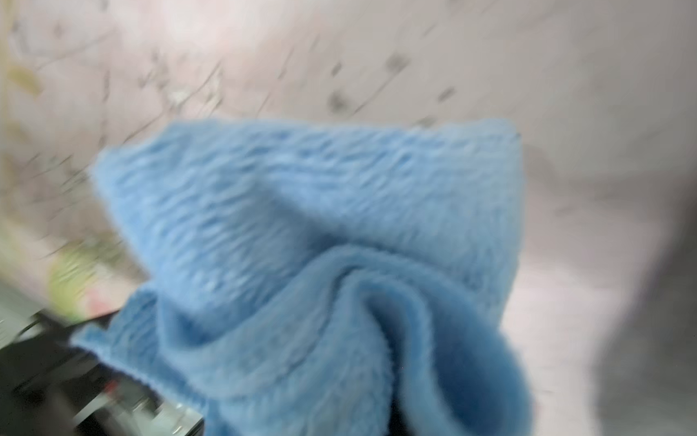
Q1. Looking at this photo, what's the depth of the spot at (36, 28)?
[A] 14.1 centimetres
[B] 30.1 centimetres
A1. A

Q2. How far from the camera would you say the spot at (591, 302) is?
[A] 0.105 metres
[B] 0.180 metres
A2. A

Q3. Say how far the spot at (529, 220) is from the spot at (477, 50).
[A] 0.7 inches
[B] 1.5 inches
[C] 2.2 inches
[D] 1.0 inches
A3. C

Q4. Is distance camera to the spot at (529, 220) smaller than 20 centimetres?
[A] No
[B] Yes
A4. B

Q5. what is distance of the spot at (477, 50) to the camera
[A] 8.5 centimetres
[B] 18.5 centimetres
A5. A

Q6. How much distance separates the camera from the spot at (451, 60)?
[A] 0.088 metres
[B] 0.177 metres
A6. A

